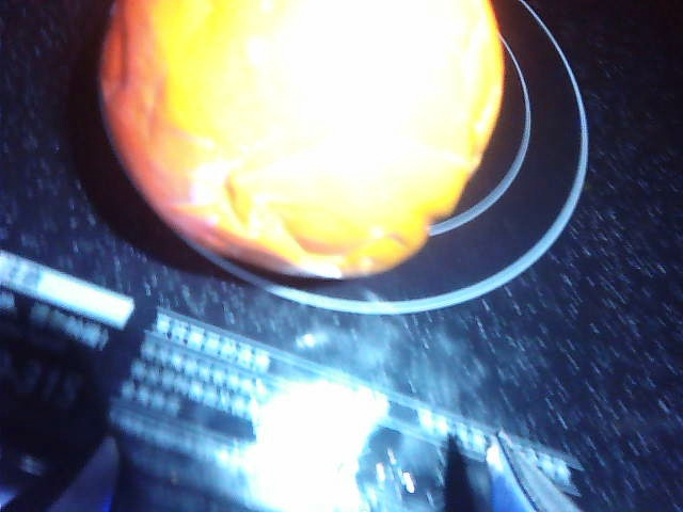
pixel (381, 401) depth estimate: 10.9 centimetres
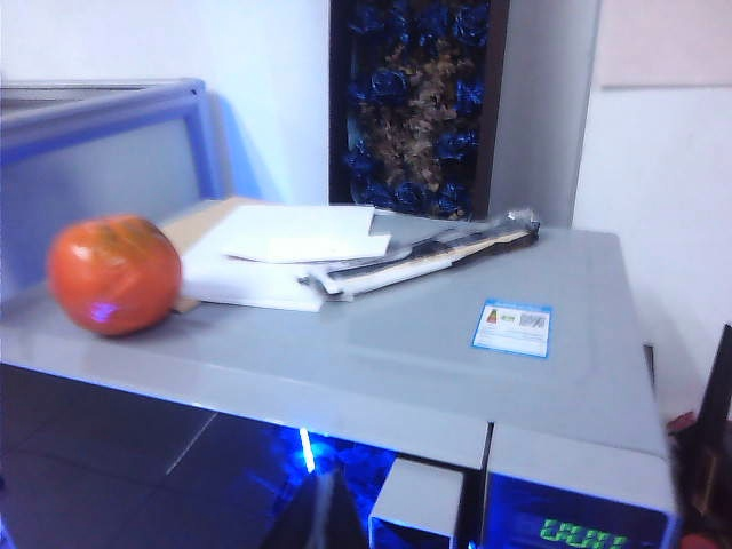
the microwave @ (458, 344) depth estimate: 31.9 centimetres
